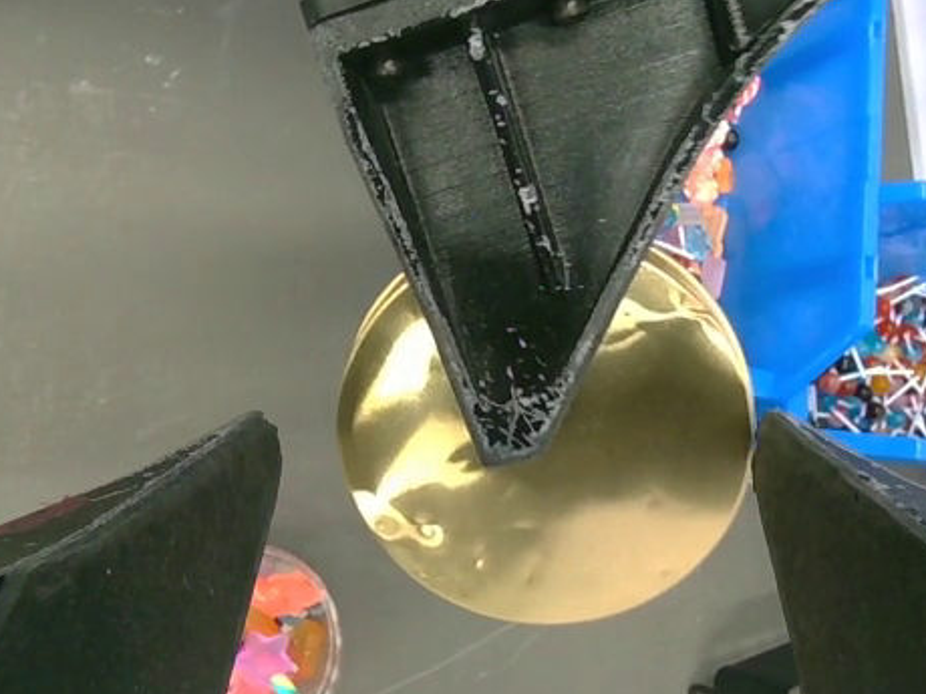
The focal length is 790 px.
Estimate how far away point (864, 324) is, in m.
0.393
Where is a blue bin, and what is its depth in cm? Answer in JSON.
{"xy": [798, 296], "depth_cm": 43.3}
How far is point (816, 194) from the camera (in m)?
0.438
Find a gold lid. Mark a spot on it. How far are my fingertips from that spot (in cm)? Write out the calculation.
Where the fingertips would meet: pixel (515, 429), depth ≈ 14.9 cm
Gold lid: pixel (568, 536), depth ≈ 15.9 cm
Ahead = object depth - fingertip depth = 15.9 - 14.9 = 1.0 cm
Right of the fingertips ≈ 1.0 cm
Down from the fingertips ≈ 2.3 cm
Straight-line distance = √(ahead² + right² + down²) = √(1.0² + 1.0² + 2.3²) = 2.7 cm
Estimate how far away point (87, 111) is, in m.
0.344
